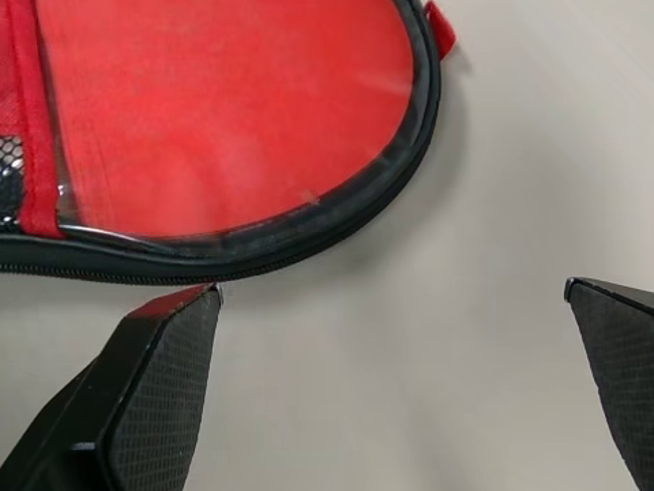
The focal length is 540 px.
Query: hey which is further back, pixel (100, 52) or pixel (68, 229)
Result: pixel (100, 52)
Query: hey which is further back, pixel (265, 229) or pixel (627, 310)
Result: pixel (265, 229)
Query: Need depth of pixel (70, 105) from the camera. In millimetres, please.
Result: about 208mm
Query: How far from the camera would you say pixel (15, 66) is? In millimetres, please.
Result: about 211mm
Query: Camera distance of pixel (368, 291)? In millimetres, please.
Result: about 204mm
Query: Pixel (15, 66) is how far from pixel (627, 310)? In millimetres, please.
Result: about 226mm
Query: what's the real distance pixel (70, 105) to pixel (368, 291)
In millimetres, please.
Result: about 135mm
